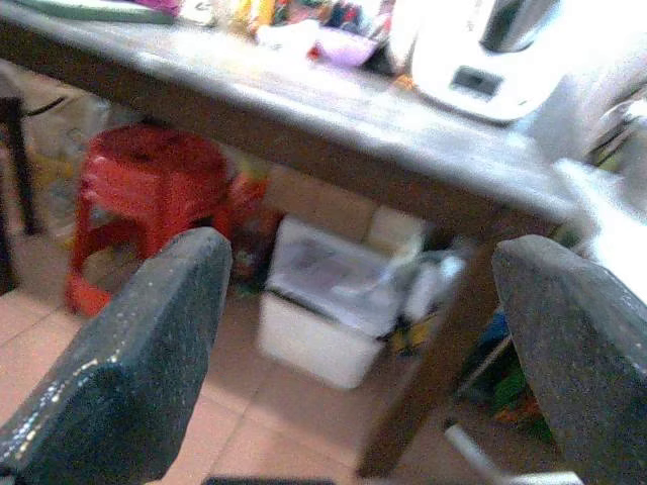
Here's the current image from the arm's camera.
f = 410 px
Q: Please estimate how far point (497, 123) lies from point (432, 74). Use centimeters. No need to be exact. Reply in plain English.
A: The distance of point (497, 123) from point (432, 74) is about 16 centimetres.
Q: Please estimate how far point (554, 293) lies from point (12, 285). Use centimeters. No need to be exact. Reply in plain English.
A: The distance of point (554, 293) from point (12, 285) is about 125 centimetres.
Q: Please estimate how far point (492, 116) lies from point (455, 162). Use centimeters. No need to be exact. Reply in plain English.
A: The distance of point (492, 116) from point (455, 162) is about 38 centimetres.
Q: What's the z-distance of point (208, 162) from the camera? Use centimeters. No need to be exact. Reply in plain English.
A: The camera is separated from point (208, 162) by 91 centimetres.
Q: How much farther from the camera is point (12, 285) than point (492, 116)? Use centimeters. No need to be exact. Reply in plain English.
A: Compared with point (492, 116), point (12, 285) is farther from the lens by 22 centimetres.
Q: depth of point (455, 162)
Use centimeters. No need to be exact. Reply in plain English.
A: Judging by eye, point (455, 162) is 49 centimetres from the camera.
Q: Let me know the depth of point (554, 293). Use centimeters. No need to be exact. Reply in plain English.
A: Judging by eye, point (554, 293) is 8 centimetres from the camera.
